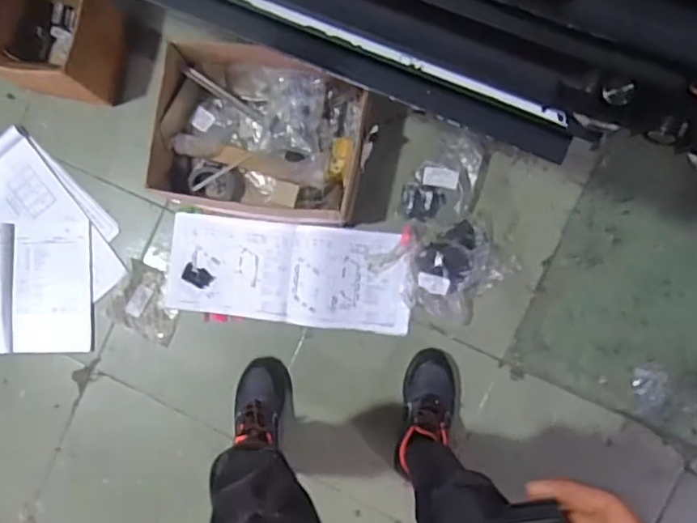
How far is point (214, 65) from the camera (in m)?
1.069
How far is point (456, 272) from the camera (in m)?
1.161
